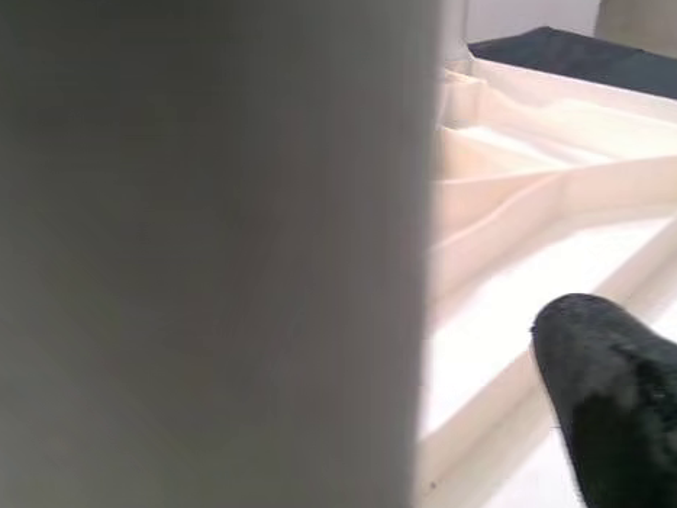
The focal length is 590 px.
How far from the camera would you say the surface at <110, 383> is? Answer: Approx. 4.9 cm
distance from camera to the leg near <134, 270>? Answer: Approx. 4.6 cm
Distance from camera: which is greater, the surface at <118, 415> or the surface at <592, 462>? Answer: The surface at <592, 462>
